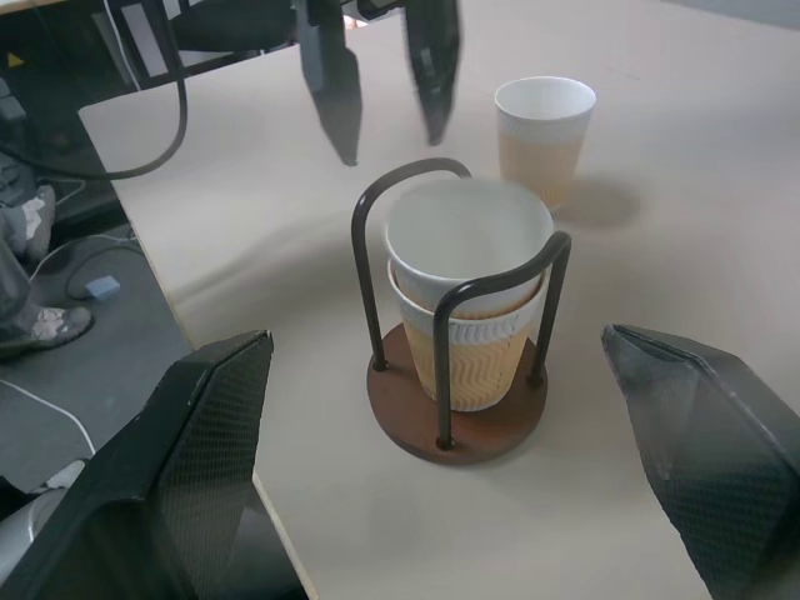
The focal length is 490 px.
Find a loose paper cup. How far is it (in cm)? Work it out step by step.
Position in the image: (543, 135)
Edges: (497, 125), (580, 149)
Size in the image = sqrt((580 - 497)^2 + (149 - 125)^2) = 86 px
Real size ≈ 6.7 cm
Distance = focal length * real size / size in the image = 490 * 6.7 / 86 = 38.2 cm
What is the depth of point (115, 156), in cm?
51.0
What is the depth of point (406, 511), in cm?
24.8
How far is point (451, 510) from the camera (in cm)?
24.6
